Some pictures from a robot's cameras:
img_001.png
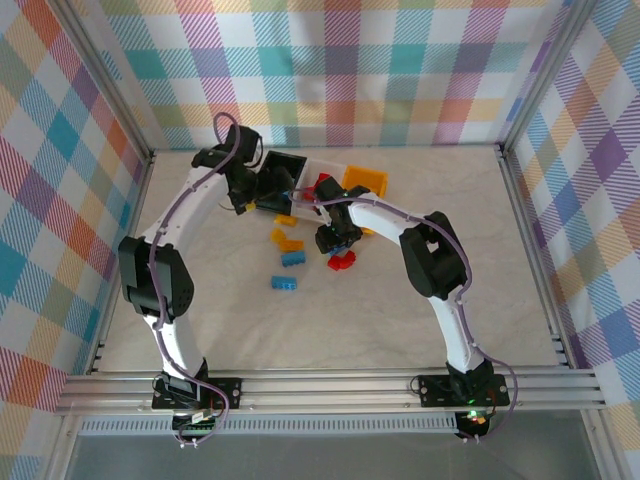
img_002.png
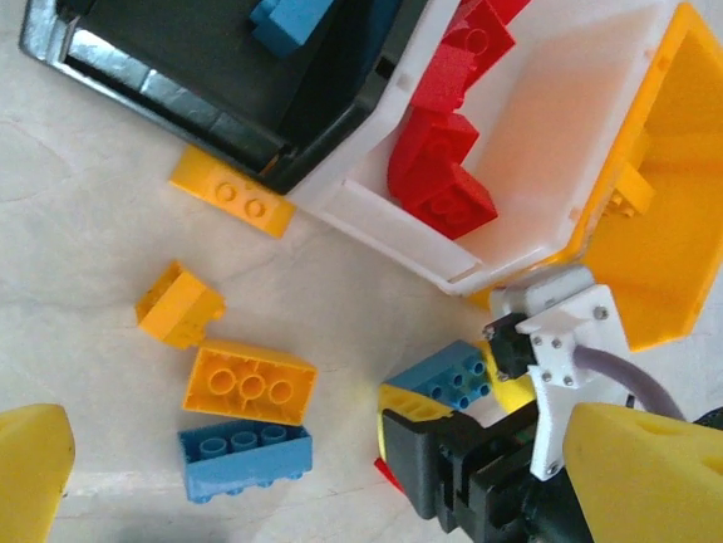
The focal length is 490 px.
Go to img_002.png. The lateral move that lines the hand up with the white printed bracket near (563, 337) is nine centimetres to the right.
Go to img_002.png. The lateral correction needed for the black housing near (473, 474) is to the right.
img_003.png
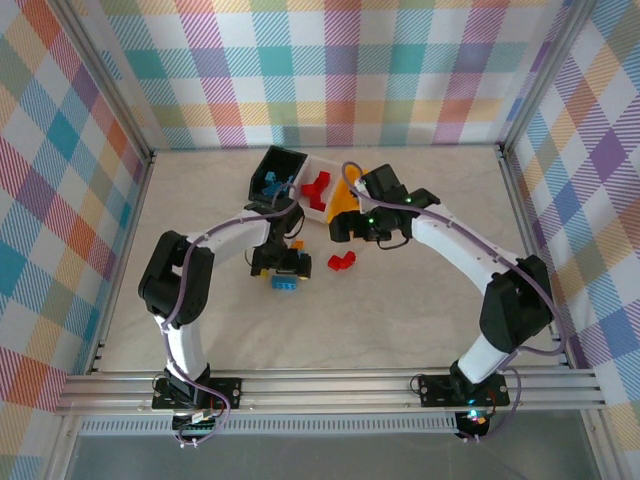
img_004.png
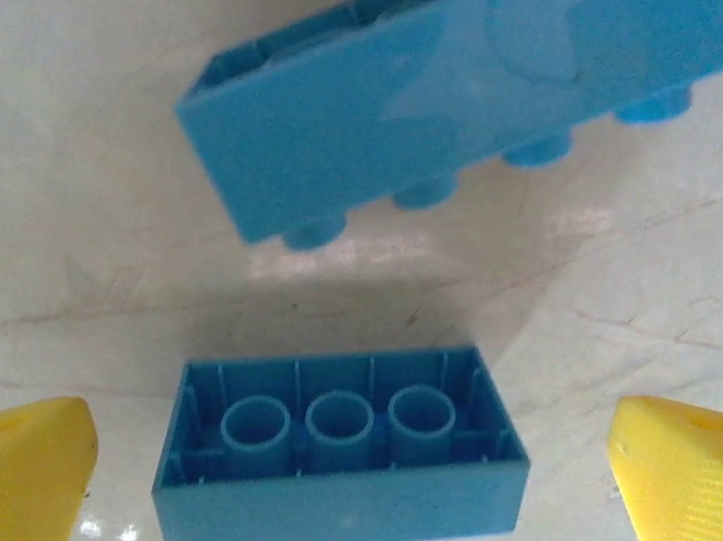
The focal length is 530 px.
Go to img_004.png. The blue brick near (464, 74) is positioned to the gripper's right.
